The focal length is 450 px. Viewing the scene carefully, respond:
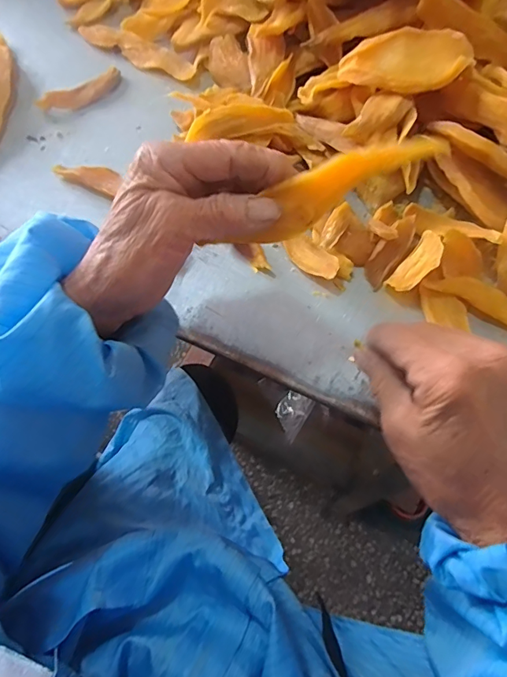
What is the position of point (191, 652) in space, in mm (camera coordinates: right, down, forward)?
(-45, 224, 322)

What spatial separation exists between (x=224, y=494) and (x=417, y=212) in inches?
13.87

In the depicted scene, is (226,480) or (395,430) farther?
(226,480)

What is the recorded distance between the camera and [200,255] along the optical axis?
37.3 centimetres

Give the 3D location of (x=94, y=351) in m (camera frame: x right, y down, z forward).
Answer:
(-0.081, 0.007, 0.228)

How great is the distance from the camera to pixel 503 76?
1.185 feet

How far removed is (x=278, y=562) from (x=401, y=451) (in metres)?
0.281

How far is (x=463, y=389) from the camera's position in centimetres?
19.9

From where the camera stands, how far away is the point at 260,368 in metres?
0.329

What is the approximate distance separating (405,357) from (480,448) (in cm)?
5.2

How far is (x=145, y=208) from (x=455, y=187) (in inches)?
10.28

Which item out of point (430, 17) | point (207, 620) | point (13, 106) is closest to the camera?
point (207, 620)

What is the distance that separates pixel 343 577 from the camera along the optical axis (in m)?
0.926

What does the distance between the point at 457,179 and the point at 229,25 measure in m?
0.301

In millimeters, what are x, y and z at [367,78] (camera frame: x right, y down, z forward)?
(98, -224, 391)

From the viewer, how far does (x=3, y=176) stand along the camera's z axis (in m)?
0.413

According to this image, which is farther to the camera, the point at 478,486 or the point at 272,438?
the point at 272,438

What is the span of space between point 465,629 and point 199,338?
24.2cm

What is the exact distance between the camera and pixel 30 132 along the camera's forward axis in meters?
0.441

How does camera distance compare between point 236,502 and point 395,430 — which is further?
point 236,502

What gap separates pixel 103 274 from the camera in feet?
0.742

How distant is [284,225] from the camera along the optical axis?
24.9 cm

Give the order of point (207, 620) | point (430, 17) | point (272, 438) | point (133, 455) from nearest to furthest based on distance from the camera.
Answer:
point (207, 620) → point (430, 17) → point (133, 455) → point (272, 438)
